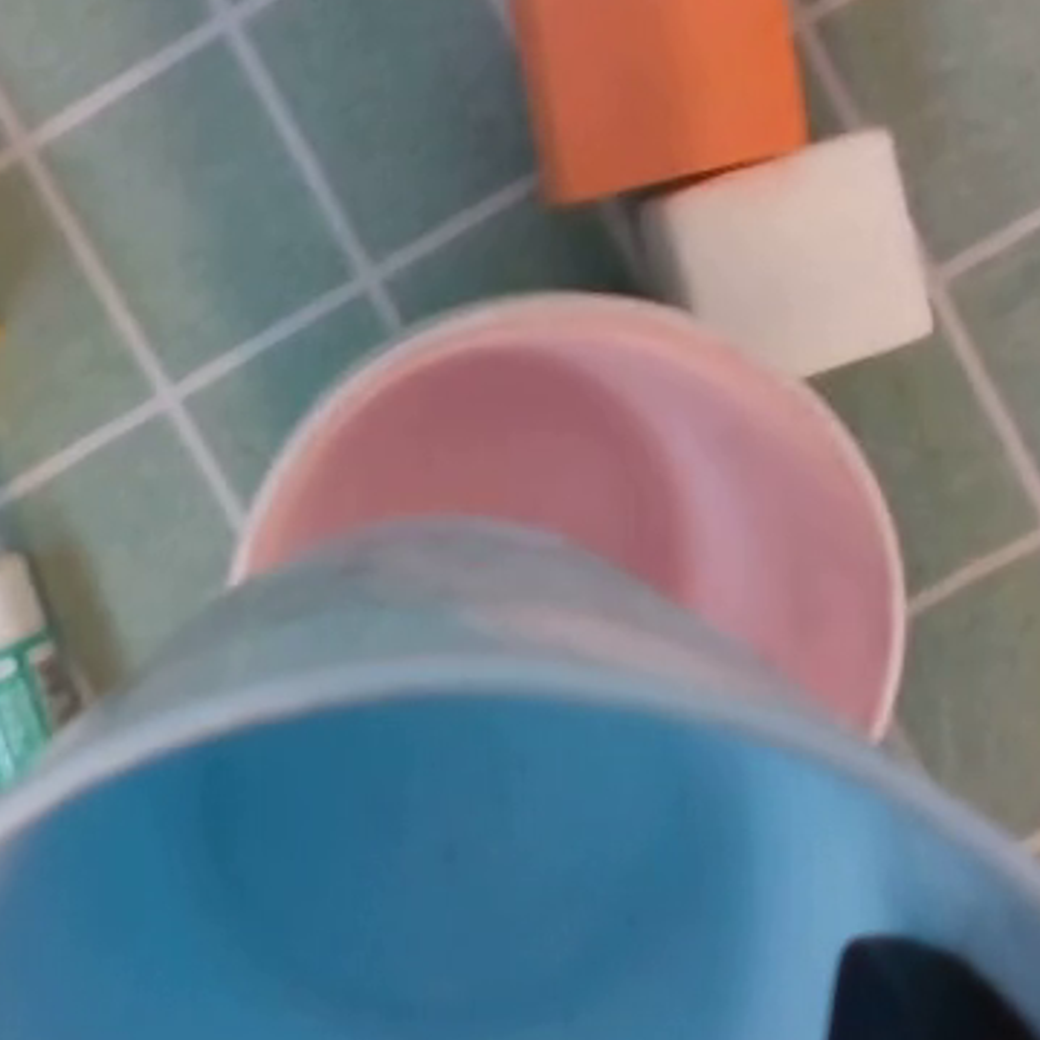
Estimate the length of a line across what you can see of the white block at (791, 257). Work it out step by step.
Actual size ≈ 3.2 cm
Endpoints: (761, 167), (828, 368)
Apparent size = sqrt((828 - 761)^2 + (368 - 167)^2) = 212 px
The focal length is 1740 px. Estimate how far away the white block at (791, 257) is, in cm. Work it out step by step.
Depth = focal length * actual size / apparent size = 1740 * 3.2 / 212 = 26.3 cm
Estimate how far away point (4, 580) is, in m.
0.30
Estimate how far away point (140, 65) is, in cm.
29.2
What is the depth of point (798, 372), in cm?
26.8
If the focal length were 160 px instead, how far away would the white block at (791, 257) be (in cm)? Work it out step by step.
Depth = focal length * actual size / apparent size = 160 * 3.2 / 212 = 2.4 cm
